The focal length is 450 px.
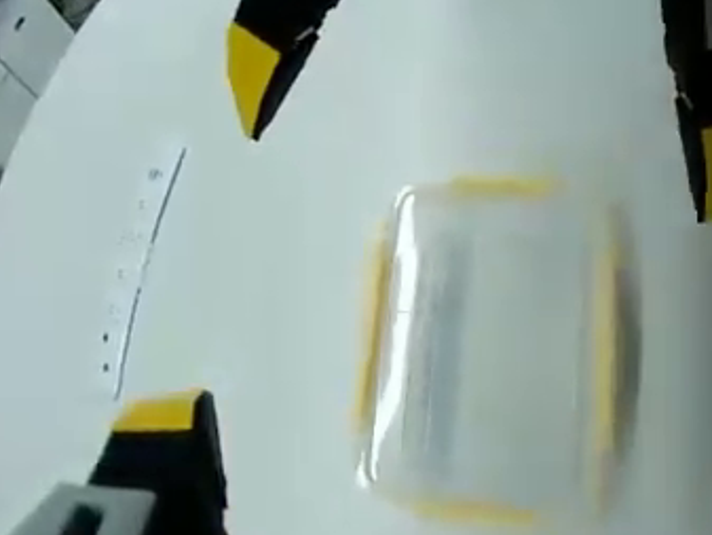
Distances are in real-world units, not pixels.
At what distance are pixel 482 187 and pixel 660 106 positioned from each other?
20.7 cm

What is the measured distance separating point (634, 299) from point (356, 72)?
34.8cm

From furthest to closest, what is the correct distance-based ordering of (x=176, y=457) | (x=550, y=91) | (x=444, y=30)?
(x=444, y=30)
(x=550, y=91)
(x=176, y=457)

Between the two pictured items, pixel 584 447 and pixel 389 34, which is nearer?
pixel 584 447

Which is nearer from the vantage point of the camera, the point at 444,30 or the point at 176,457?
the point at 176,457

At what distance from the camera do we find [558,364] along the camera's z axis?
0.954 feet

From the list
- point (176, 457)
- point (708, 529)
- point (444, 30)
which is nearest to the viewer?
point (176, 457)

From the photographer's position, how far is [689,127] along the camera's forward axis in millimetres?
97

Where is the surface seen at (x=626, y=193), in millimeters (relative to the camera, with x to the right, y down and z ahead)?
(213, -55, 304)

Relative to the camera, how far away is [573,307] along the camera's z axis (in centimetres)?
29.8

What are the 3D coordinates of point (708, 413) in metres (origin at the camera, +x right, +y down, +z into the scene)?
(0.240, 0.121, 0.236)

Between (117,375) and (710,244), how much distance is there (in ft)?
1.914

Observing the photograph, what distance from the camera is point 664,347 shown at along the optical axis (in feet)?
0.862

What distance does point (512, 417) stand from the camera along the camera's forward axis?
29.3 centimetres

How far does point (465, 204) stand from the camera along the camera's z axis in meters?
0.351

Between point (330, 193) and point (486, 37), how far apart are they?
226 mm

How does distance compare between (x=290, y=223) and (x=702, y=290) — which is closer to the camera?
(x=702, y=290)

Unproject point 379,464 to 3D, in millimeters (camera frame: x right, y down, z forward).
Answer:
(9, 150, 318)

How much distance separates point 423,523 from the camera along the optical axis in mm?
293

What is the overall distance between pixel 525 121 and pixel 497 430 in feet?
0.849

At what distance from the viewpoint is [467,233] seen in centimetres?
34.4

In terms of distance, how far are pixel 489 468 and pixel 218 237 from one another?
12.49 inches

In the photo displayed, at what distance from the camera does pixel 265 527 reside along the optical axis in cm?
33.4
